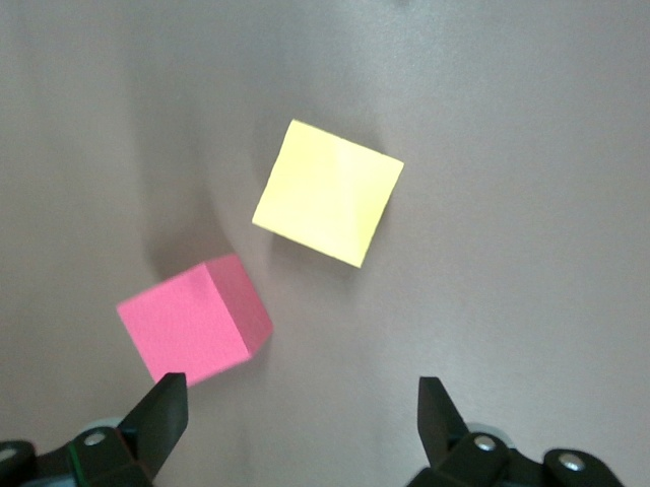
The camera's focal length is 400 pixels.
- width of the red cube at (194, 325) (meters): 0.080
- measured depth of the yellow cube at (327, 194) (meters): 0.207
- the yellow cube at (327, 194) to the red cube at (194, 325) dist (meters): 0.104
